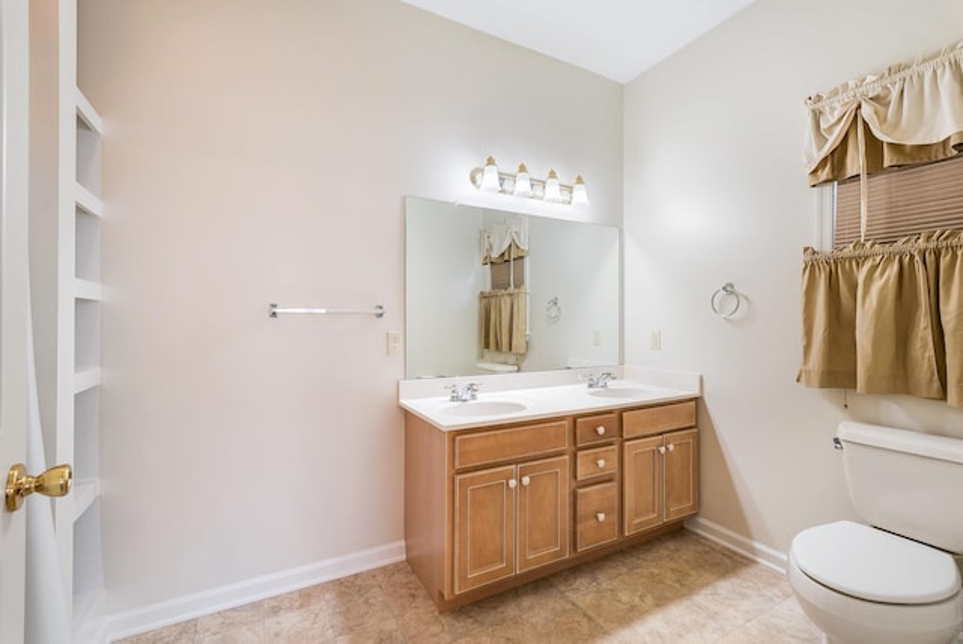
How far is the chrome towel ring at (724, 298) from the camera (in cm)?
235.7
